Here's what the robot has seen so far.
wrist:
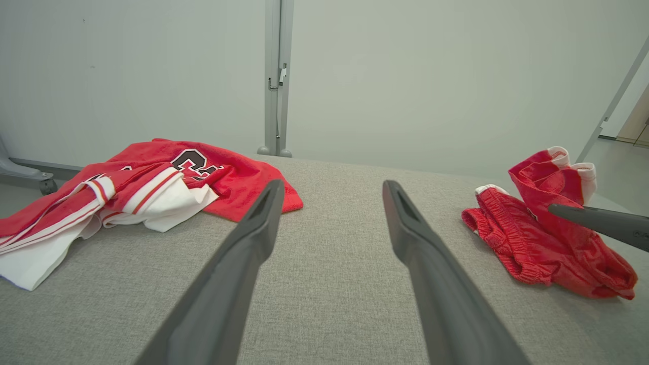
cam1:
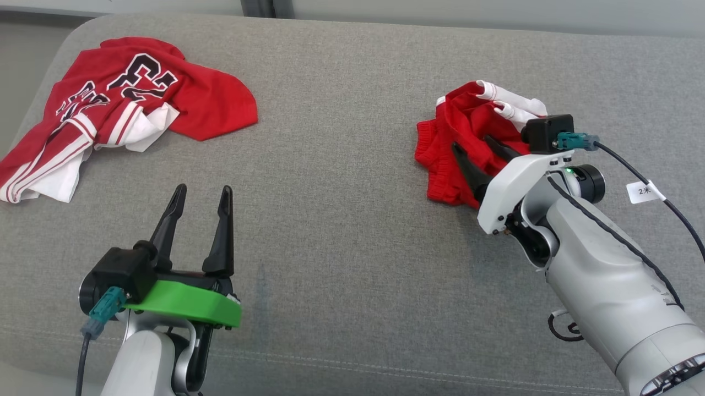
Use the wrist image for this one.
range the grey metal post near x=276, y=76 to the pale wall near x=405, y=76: 34.1 centimeters
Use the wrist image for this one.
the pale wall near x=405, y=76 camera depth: 64.9 centimeters
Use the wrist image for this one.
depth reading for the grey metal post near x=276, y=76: 65.7 centimeters
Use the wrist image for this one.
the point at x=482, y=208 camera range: 32.1 centimeters
